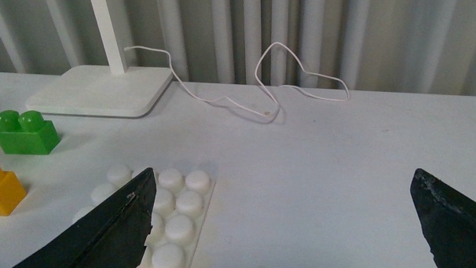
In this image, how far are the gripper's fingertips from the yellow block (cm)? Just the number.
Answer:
37
